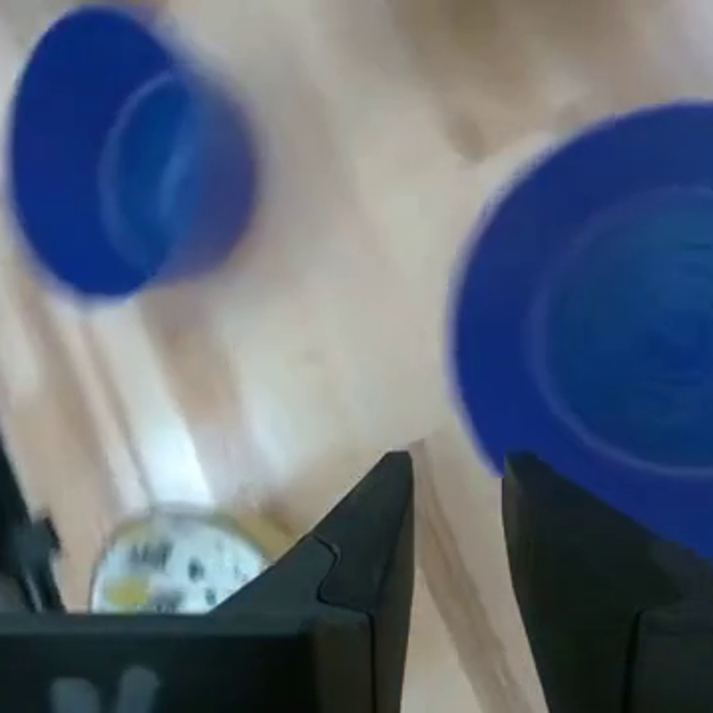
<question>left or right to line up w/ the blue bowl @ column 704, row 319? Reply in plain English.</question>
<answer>To center on the blue bowl @ column 704, row 319, the arm must translate right.</answer>
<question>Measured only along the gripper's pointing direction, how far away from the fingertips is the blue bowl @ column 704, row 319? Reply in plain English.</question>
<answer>Ignoring sideways offset, the blue bowl @ column 704, row 319 is ahead of the fingertips along the gripper's axis by 9.5 cm.</answer>
